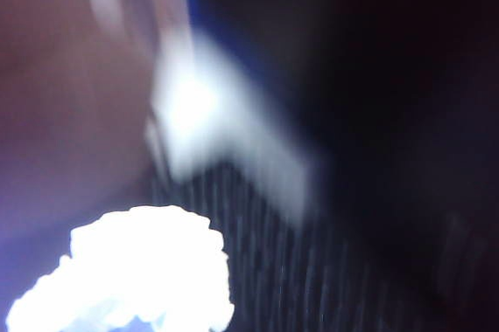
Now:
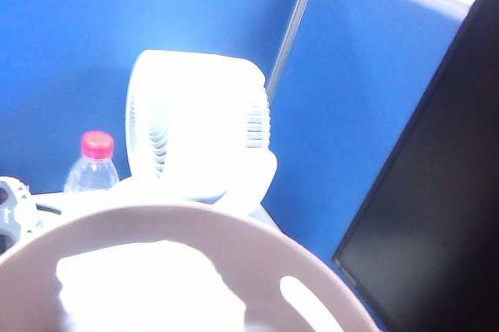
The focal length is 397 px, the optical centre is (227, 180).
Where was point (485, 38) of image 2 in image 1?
out of view
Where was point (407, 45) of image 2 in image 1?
out of view
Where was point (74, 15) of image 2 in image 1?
out of view
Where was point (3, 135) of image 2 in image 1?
out of view
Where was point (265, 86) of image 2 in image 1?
out of view
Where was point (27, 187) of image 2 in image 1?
out of view
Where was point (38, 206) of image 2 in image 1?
out of view
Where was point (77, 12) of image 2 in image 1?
out of view
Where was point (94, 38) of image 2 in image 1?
out of view
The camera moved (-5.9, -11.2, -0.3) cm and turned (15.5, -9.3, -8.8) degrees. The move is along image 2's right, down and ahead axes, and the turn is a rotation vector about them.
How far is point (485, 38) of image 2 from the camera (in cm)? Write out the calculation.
Same point in image 1: out of view, so can't triangulate
Estimated depth ≈ 26.3 cm
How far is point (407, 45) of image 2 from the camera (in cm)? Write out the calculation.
Same point in image 1: out of view, so can't triangulate
Estimated depth ≈ 47.2 cm
